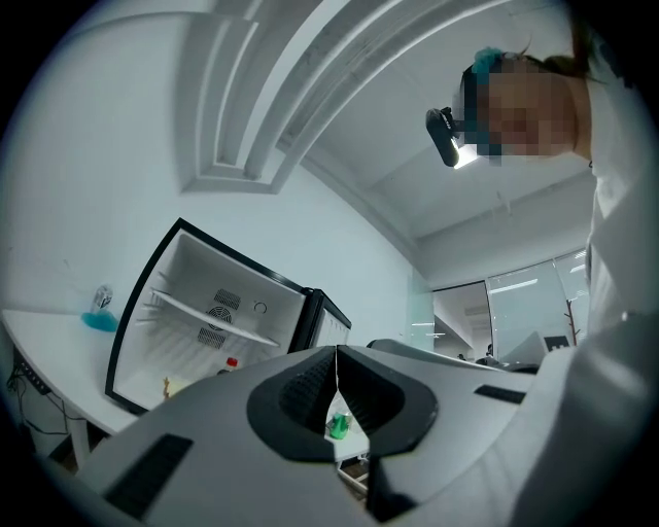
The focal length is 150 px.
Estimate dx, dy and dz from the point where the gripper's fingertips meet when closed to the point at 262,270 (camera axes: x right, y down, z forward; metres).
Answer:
(-0.187, -0.038, 0.273)

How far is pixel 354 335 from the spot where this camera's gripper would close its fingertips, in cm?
116.3

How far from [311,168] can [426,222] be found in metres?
2.150

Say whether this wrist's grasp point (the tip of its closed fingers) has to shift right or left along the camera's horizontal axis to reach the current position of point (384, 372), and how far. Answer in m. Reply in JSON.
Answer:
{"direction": "right", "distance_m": 0.018}

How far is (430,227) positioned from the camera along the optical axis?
2.513 meters

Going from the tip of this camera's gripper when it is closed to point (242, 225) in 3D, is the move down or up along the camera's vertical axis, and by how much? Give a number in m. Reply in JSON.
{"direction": "up", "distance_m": 0.292}

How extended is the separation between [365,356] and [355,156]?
90.70 inches

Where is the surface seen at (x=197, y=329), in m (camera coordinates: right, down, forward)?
(-0.431, 0.213, 0.386)

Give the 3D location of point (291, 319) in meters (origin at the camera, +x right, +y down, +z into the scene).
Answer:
(-0.108, 0.155, 0.410)

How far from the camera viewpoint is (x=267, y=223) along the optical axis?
98.3 centimetres

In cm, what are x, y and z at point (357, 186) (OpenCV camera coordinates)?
(38.5, -110.8, 205.8)

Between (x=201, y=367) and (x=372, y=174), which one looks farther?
(x=372, y=174)

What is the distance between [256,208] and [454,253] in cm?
290.7

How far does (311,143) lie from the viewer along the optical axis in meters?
0.759

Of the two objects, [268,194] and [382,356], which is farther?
[268,194]

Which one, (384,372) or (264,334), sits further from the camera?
(264,334)

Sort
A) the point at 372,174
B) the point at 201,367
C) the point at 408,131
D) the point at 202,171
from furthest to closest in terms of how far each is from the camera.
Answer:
the point at 372,174, the point at 408,131, the point at 202,171, the point at 201,367

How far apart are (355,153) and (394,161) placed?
1.710 ft

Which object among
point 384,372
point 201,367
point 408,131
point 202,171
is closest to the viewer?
point 384,372

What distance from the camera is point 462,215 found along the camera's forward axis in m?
2.073

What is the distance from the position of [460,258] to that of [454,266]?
0.530 ft

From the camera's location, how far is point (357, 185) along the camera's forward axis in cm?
206.6

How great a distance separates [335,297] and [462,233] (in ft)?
8.729

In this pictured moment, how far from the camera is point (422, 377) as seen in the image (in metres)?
0.055

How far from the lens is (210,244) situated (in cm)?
31.6

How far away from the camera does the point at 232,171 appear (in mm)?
925

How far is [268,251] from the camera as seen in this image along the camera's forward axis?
0.927m
